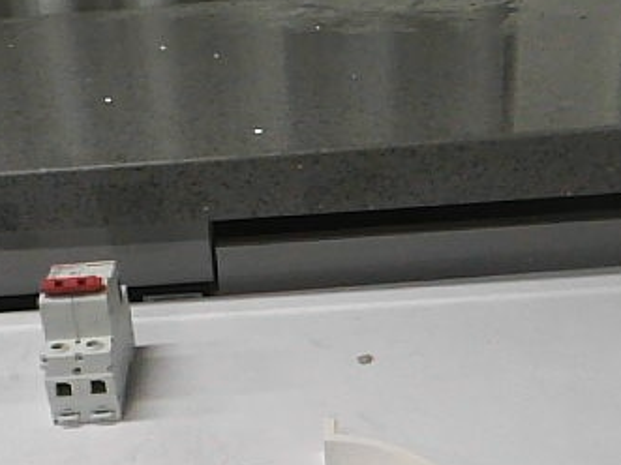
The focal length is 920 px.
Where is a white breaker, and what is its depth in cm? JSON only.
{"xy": [85, 300], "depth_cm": 46.1}
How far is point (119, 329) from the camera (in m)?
0.488
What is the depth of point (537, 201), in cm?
57.8
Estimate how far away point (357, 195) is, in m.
0.547
